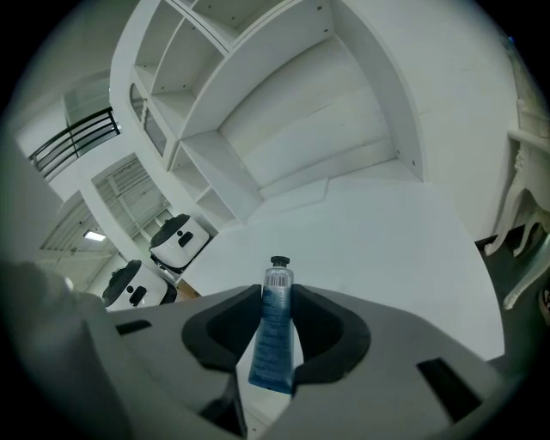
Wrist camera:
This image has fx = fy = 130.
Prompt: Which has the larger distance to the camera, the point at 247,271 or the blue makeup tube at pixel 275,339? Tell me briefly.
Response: Farther: the point at 247,271

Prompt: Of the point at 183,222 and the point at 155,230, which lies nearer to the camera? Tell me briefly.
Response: The point at 183,222 is nearer the lens.

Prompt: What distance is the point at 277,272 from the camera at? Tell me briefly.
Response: Around 11.2 cm.

